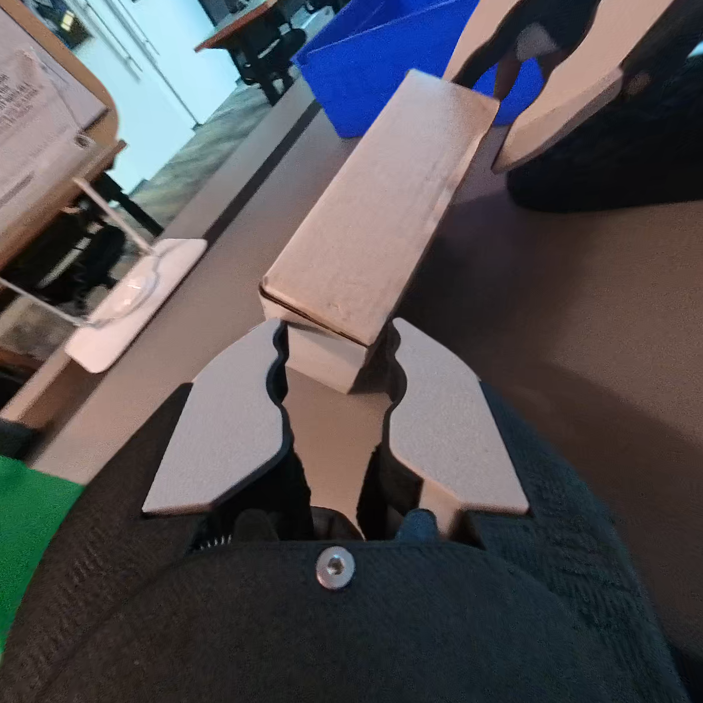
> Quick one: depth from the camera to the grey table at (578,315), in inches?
7.4 in
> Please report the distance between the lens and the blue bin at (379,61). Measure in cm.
31.2 cm
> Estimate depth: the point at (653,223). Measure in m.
0.197 m
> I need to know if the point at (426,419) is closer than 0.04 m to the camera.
No
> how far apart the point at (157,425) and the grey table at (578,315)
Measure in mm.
210 mm
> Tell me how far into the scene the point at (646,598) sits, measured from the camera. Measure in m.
0.124 m
